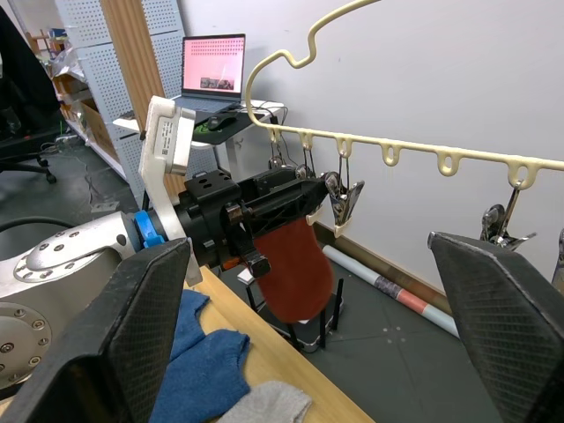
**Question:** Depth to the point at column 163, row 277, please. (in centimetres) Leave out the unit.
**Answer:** 8.3

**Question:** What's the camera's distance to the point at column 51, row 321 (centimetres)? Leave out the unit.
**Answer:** 17.9

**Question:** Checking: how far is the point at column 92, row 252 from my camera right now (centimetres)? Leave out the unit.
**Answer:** 18.9

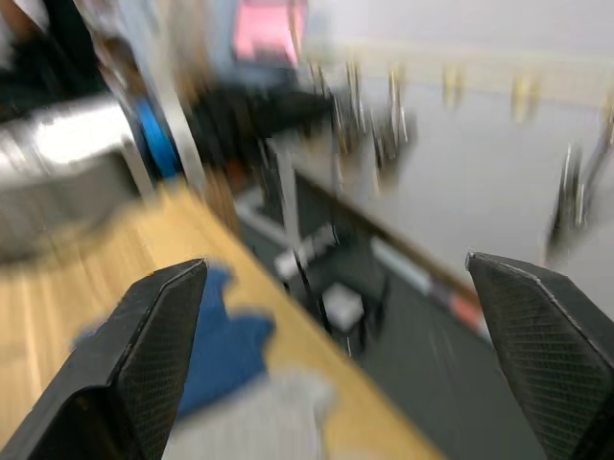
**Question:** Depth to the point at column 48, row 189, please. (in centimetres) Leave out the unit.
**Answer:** 18.1

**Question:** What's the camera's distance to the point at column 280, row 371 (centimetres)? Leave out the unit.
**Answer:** 33.8

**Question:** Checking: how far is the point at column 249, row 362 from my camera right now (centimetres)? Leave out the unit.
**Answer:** 33.0

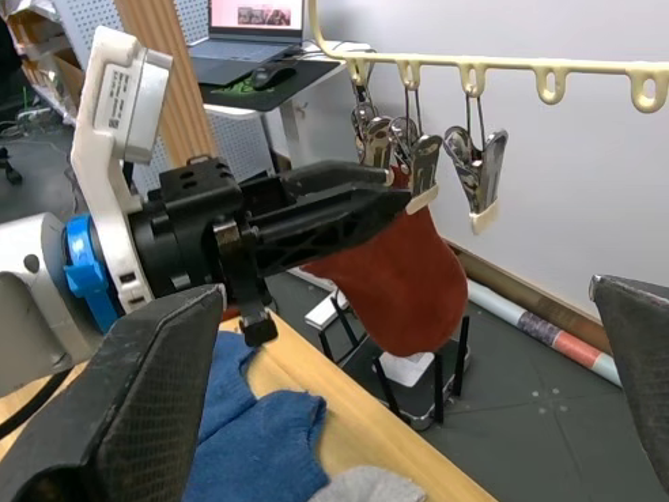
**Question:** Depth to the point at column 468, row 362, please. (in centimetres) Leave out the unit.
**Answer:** 121.1

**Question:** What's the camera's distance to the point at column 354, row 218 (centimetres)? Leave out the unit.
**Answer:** 21.2

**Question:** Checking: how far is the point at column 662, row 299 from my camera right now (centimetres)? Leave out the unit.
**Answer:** 8.2

